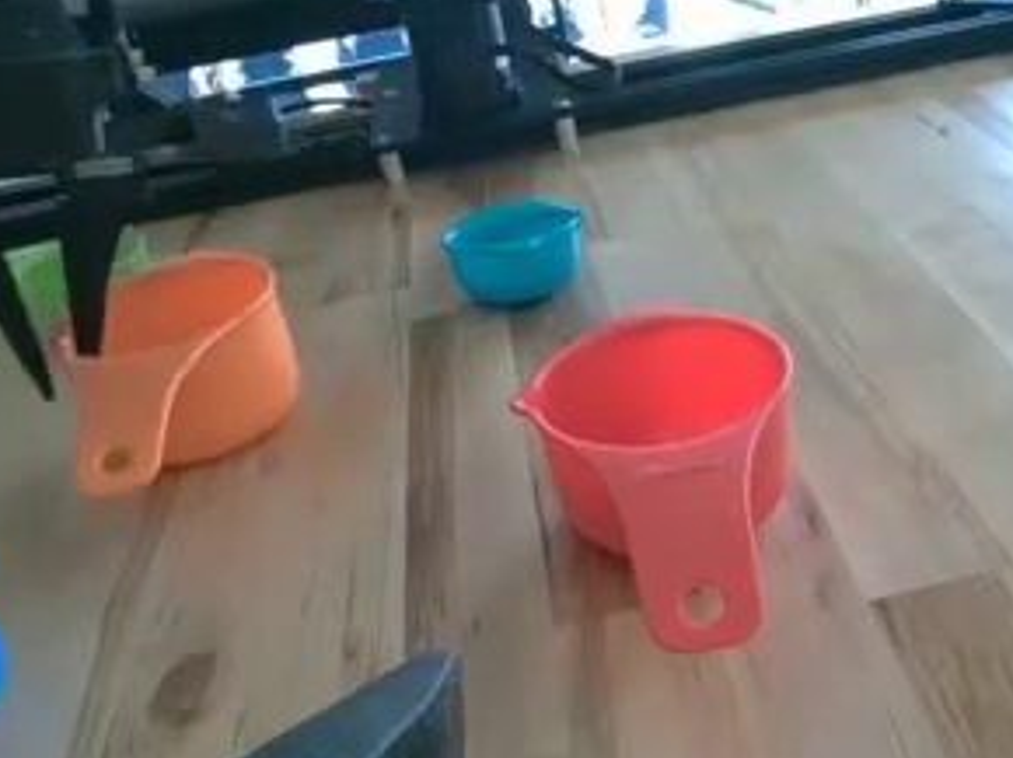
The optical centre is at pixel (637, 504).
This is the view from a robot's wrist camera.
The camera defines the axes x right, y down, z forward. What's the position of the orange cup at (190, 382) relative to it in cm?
(-16.7, -4.3, 40.3)
